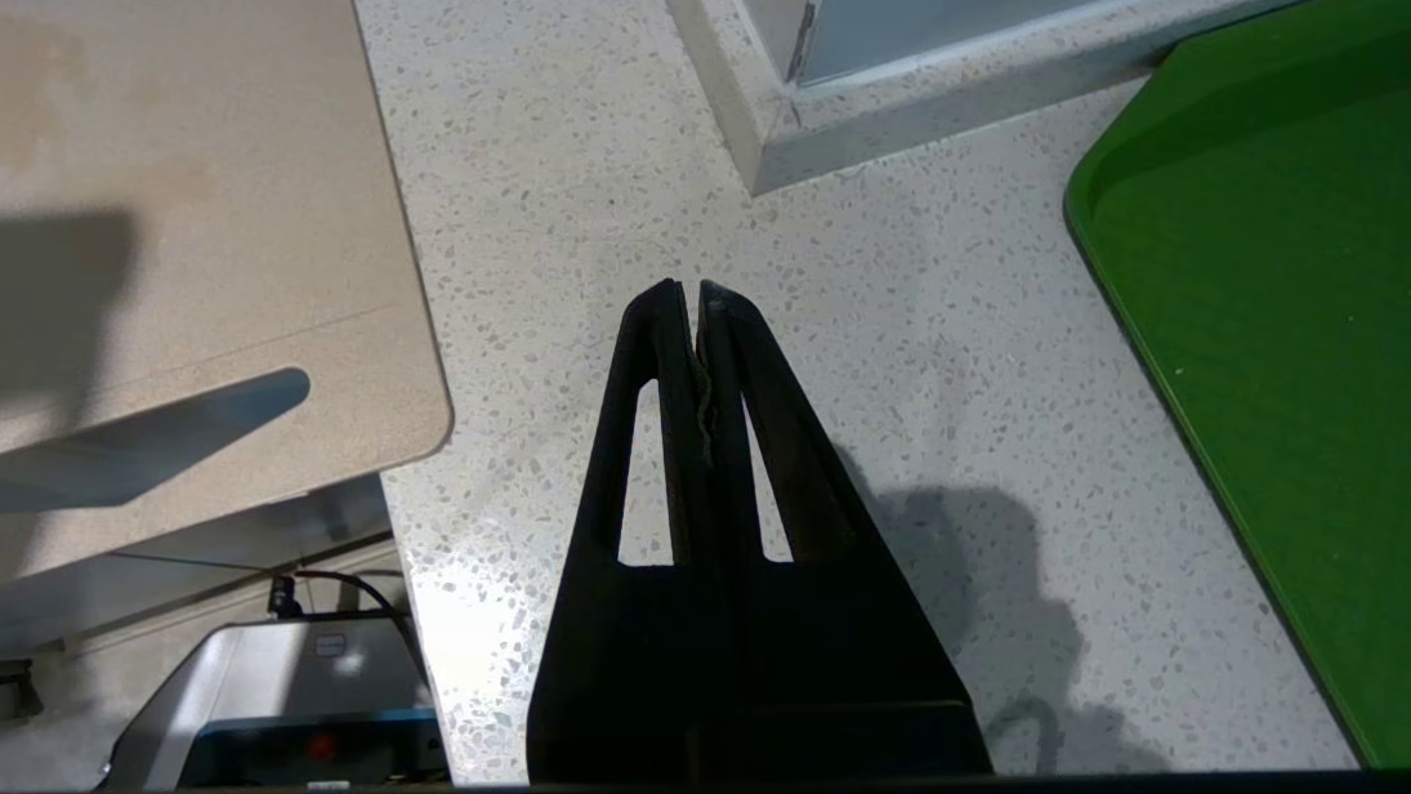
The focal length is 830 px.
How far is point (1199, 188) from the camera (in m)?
0.341
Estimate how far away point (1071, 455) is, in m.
0.308
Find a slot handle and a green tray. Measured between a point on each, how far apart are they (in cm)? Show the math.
Slot handle: at (107, 444), depth ≈ 32.0 cm
Green tray: at (1281, 295), depth ≈ 32.3 cm
Offset across the image ≈ 46.3 cm
Depth offset = 32.3 - 32.0 = 0.3 cm
Total distance = √(offset across the image² + depth offset²) = √(46.3² + 0.3²) = 46.3 cm
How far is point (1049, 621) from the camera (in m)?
0.288
